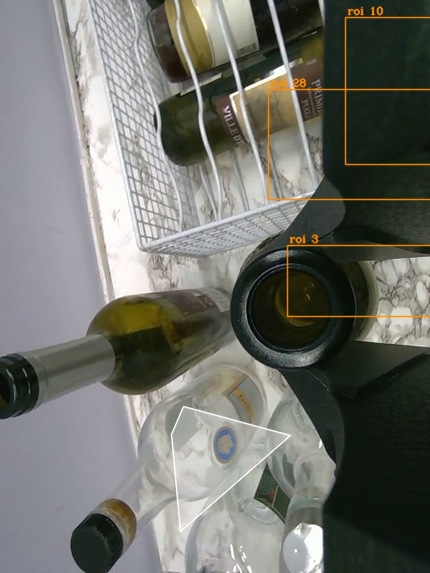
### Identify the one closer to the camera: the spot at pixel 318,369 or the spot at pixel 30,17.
spot at pixel 318,369

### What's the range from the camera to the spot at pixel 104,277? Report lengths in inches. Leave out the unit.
19.3

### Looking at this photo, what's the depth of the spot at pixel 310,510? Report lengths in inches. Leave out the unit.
6.8

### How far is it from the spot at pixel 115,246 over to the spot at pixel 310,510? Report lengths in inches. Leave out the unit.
15.5

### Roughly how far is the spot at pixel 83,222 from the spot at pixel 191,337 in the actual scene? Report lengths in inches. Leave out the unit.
11.7

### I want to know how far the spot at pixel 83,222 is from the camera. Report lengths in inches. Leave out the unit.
19.1

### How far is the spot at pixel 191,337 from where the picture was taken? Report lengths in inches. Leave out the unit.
10.8

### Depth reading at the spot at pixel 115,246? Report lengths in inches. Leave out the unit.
18.9

